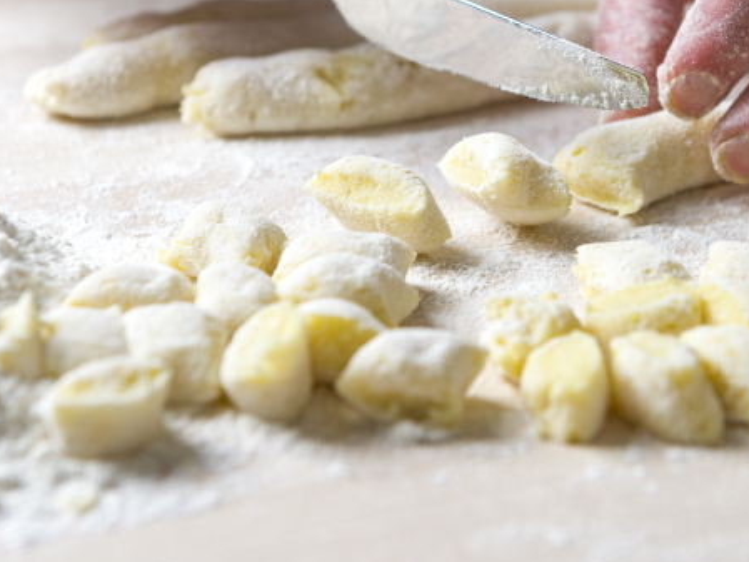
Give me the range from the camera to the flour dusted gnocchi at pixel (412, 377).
around 15.0 in
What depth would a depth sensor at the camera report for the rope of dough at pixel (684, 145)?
around 18.3 in
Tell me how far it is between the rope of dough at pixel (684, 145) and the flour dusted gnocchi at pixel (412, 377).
around 4.4 in
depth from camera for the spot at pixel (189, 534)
around 14.2 in
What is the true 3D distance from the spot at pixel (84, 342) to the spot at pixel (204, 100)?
around 4.5 in
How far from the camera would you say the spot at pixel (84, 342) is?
around 15.2 in
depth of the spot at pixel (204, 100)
around 19.3 in
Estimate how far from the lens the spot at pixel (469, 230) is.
around 17.9 in
